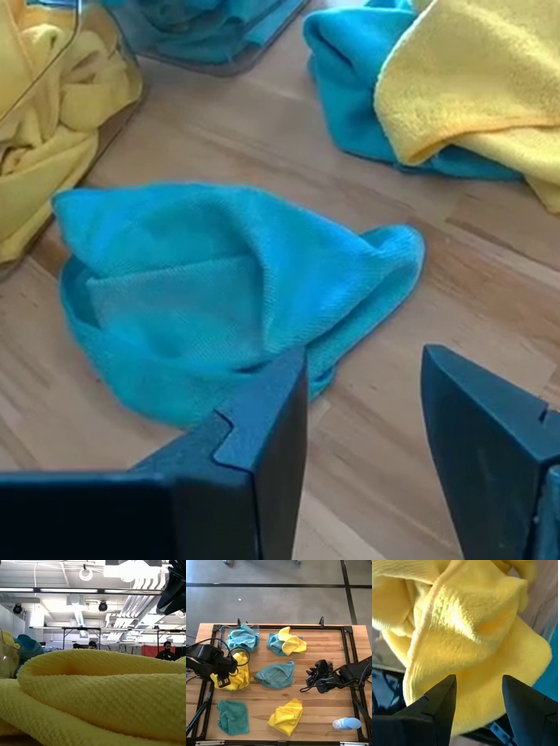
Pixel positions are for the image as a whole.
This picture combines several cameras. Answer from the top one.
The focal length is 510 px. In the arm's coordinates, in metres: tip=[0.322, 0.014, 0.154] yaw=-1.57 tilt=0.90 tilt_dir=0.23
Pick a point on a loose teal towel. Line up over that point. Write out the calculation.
Loose teal towel: at (211, 295)
Spot straight below the gripper: (439, 475)
Error right in the picture ≈ -0.124 m
Error up in the picture ≈ 0.106 m
Picture right, in the arm's axes = (cos(yaw), sin(yaw)) = (cos(-1.57), sin(-1.57)) = (0.001, -1.000)
Picture up, in the arm's axes = (-sin(yaw), cos(yaw)) = (1.000, 0.001)
Move = error right * picture right + error up * picture up = -0.124 * (0.001, -1.000) + 0.106 * (1.000, 0.001) = (0.106, 0.124) m
New position = tip + move = (0.322, 0.014) + (0.106, 0.124) = (0.428, 0.138) m
Distance to move = sqrt(0.106^2 + 0.124^2) = 0.163 m
Lined up before the move (within 0.02 m)? 0.163 >= 0.02, so no
